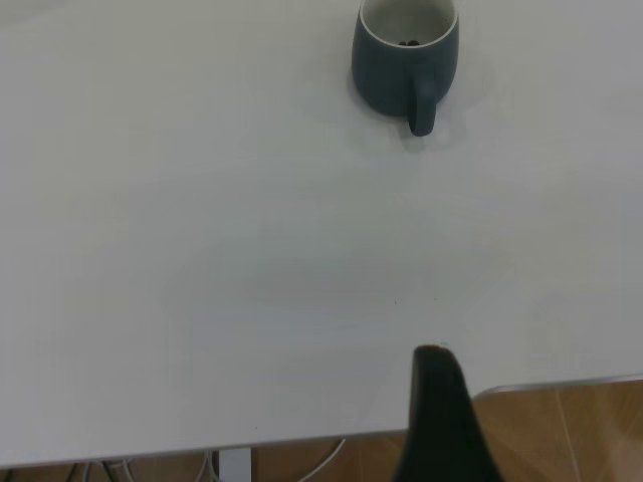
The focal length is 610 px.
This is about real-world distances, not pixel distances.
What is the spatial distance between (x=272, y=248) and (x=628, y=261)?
0.267m

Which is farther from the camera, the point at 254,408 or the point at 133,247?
the point at 133,247

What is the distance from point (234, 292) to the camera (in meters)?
0.461

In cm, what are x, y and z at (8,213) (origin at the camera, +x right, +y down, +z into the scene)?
(-25.5, -2.8, 49.5)

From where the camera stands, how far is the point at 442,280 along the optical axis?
46.1 centimetres

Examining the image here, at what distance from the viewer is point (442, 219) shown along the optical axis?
483mm

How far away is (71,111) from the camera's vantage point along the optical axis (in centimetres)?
53.7

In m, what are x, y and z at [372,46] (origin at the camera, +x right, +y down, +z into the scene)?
(0.034, -0.155, 0.475)

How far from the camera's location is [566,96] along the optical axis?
1.737 ft

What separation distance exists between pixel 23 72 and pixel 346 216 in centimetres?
32.4

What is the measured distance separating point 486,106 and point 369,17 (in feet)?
0.408

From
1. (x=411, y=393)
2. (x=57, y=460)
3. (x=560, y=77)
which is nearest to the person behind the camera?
(x=411, y=393)

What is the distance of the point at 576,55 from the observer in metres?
0.549

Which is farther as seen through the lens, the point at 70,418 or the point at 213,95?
the point at 213,95

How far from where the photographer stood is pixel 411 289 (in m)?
0.459

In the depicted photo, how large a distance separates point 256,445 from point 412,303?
148 mm

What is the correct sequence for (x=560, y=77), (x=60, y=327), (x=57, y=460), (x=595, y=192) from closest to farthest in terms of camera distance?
(x=57, y=460) → (x=60, y=327) → (x=595, y=192) → (x=560, y=77)

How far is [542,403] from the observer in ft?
3.932

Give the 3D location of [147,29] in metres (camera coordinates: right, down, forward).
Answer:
(-0.168, -0.203, 0.575)

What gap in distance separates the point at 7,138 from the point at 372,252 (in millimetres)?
325

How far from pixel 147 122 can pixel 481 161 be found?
0.932 ft

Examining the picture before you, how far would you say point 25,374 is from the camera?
0.439m

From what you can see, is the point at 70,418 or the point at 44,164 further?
the point at 44,164
